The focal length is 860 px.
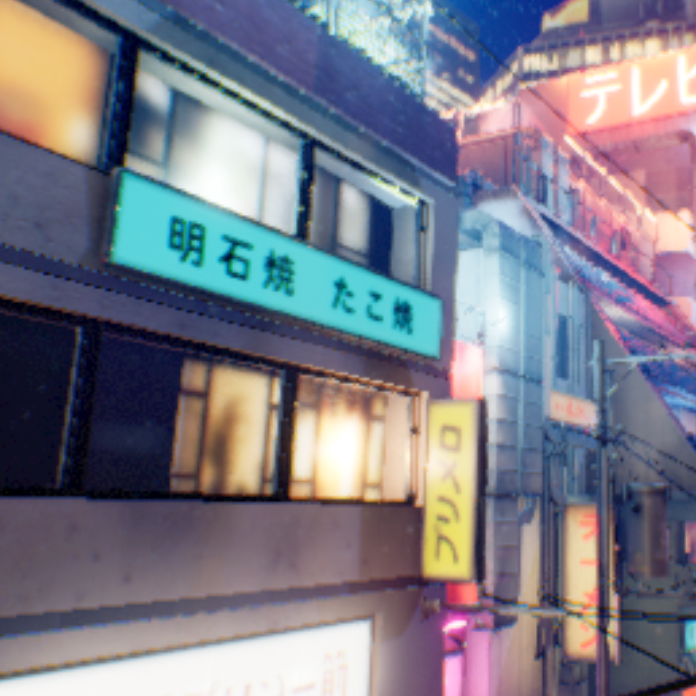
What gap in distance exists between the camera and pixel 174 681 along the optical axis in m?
9.22

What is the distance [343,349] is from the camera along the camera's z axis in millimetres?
11420

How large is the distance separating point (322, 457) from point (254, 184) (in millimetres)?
3665

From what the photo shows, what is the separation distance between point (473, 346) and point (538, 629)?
660cm

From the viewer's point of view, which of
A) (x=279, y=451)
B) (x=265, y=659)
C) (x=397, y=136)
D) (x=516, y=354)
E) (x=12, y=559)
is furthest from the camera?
(x=516, y=354)

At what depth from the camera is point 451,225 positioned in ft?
45.2

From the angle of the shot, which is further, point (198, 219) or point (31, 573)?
point (198, 219)

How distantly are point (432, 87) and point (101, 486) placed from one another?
236 feet

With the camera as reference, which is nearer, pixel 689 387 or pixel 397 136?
pixel 397 136

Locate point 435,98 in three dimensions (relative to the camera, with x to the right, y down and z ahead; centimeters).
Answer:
(813, -2241, 7608)

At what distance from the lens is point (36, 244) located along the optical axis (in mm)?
8221

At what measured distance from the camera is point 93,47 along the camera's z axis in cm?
954

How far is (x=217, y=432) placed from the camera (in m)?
10.5

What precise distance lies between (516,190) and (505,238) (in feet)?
30.2

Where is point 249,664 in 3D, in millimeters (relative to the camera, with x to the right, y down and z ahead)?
(-943, 3394, 9995)

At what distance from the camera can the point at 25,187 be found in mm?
8169

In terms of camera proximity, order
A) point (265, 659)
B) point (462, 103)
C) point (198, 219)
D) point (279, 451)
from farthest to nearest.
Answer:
1. point (462, 103)
2. point (279, 451)
3. point (265, 659)
4. point (198, 219)

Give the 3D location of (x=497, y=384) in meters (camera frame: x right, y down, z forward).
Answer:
(3.12, 0.72, 17.39)

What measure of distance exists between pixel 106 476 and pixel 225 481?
60.4 inches

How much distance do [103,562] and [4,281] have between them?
2640 millimetres

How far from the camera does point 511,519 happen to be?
17433mm

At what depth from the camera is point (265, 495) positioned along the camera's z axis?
10342 millimetres

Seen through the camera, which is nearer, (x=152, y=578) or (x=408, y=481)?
(x=152, y=578)
